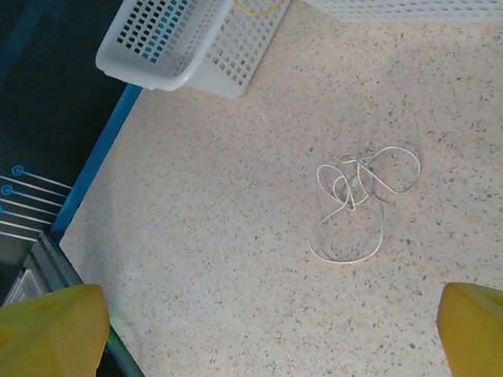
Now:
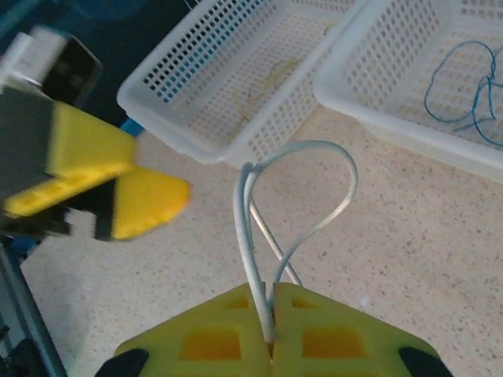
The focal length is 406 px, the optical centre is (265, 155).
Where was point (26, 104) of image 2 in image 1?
moved
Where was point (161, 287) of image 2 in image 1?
[173, 226]
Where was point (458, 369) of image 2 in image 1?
[454, 219]
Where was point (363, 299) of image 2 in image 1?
[353, 180]
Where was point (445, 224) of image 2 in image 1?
[424, 83]
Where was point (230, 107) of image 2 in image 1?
hidden
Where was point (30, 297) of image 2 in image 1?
[71, 268]
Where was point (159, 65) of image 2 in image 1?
[129, 22]
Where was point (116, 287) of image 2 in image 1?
[136, 238]
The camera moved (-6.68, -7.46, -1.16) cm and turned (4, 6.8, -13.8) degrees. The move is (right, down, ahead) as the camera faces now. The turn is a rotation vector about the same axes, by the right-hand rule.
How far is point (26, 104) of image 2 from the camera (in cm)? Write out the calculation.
In image 1: it moved, so can't triangulate
Depth by eye ≈ 18.2 cm
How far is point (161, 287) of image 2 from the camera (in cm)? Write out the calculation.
In image 1: (173, 226)
Lens distortion: small
With the camera's turn undone = (173, 226) rotated by (-4, -6.8, 13.8) degrees = (101, 227)
Disparity in x = 101 − 161 = -60 px
Pixels from centre = 101 − 265 = -164 px
Depth = (focal length × move right − pixels from centre × move ahead) / disparity = (406 × (-6.68) − (-164) × (-1.16)) / (-60) = (-2712.08 − 190.24) / (-60) = -2902.32 / (-60) = 48.4 cm
